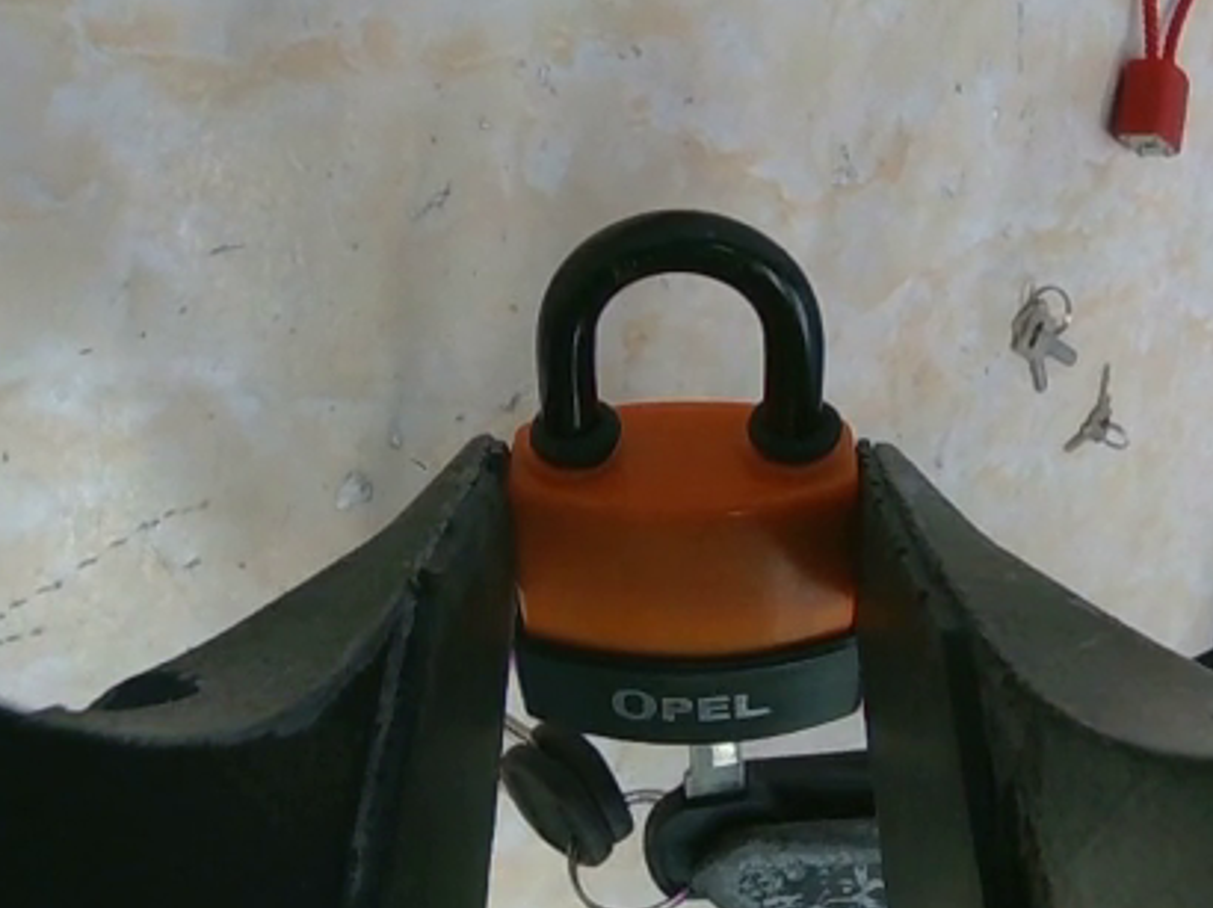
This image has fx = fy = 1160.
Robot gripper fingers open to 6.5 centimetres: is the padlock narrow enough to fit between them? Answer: yep
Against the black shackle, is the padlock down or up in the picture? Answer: down
